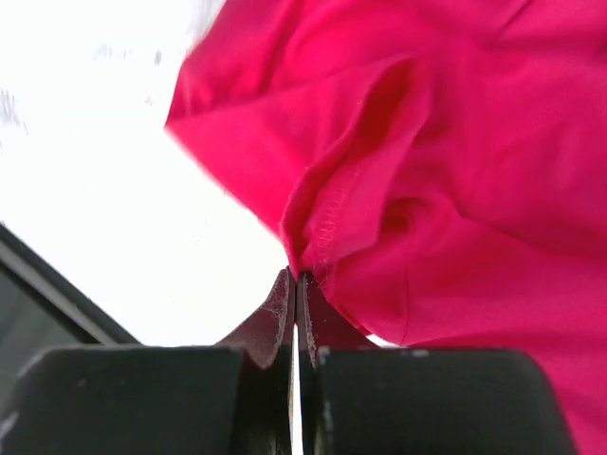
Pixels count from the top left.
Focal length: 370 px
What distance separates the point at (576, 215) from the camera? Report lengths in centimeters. 17.5 cm
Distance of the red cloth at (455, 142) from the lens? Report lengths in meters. 0.181 m
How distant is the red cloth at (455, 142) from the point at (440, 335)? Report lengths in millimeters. 97 mm
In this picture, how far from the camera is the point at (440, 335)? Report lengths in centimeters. 18.9 cm
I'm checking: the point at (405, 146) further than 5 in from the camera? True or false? true
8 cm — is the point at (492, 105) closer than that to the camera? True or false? false
